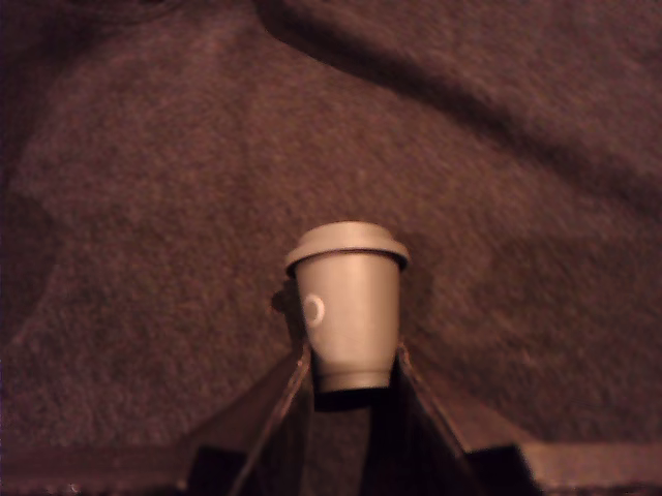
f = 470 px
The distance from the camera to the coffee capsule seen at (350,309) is 118 millimetres.
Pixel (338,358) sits 116 millimetres from the camera.
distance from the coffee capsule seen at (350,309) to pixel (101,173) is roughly 109 millimetres
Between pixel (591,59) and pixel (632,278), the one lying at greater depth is pixel (591,59).
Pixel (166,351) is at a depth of 135 millimetres.
